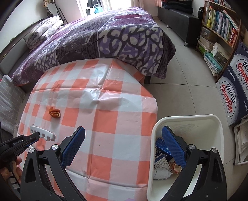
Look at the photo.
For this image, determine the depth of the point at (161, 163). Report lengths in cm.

30.1 cm

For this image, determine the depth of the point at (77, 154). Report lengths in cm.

18.4 cm

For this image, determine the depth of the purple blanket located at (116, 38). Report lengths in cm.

32.5 cm

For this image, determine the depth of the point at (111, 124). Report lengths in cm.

21.2 cm

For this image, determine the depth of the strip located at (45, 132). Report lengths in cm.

15.2 cm

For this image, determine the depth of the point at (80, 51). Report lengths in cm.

36.7 cm

